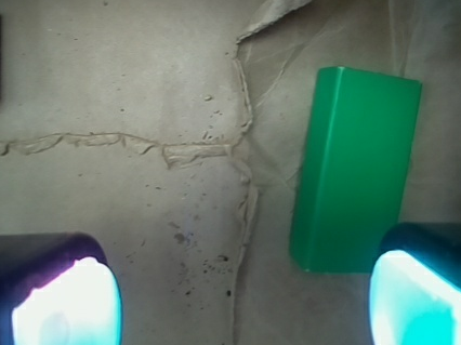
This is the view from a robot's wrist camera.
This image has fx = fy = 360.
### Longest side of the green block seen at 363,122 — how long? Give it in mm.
60 millimetres.

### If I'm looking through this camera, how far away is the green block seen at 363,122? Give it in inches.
4.1 inches.

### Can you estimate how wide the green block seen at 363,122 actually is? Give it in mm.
31 millimetres.

